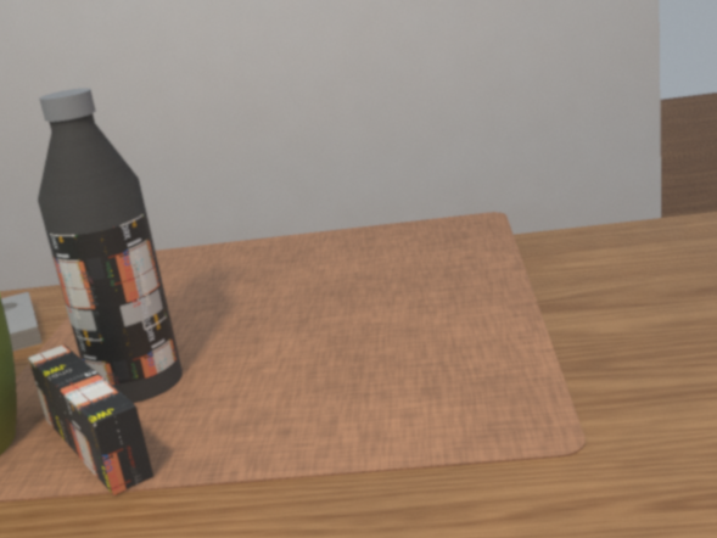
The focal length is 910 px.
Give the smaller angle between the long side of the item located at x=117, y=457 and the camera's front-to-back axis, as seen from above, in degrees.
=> 33
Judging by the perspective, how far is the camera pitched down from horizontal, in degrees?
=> 20
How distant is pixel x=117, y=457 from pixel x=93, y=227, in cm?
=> 14
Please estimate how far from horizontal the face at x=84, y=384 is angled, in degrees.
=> 0
